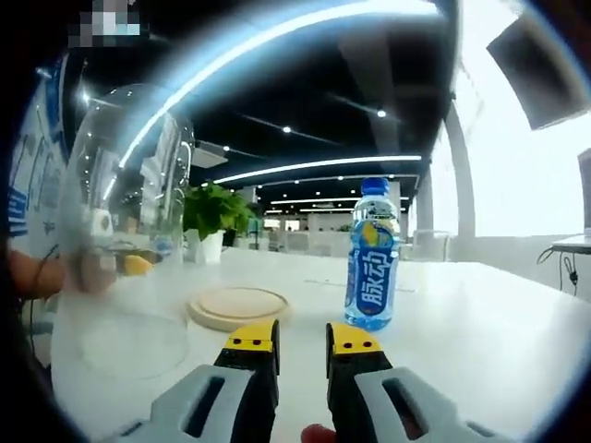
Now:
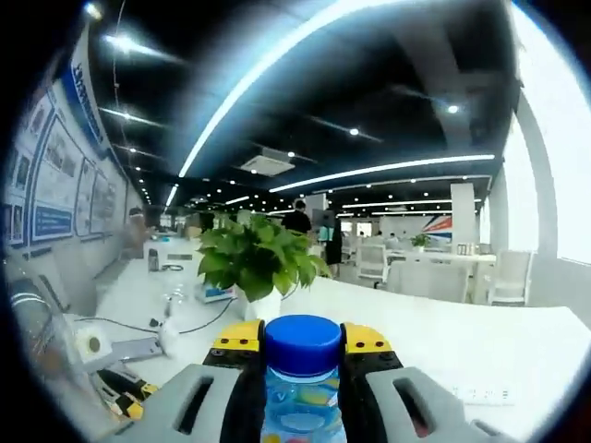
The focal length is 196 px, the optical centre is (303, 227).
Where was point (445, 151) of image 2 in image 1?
[374, 152]
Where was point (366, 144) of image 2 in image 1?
[299, 142]
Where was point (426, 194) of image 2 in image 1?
[353, 191]
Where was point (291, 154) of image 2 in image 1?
[226, 148]
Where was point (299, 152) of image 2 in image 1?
[235, 147]
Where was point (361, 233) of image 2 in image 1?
[289, 228]
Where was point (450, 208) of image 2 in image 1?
hidden
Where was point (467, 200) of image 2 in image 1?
[393, 197]
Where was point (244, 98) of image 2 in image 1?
[193, 91]
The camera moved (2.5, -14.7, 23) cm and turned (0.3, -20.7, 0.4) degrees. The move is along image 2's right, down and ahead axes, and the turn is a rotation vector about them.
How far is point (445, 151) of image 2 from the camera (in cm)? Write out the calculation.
In image 1: (374, 152)
Lens distortion: too large to triangulate
Depth by eye ~ 273.0 cm
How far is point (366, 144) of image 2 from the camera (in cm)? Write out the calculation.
In image 1: (299, 142)
Lens distortion: too large to triangulate
Depth by eye ~ 312.4 cm
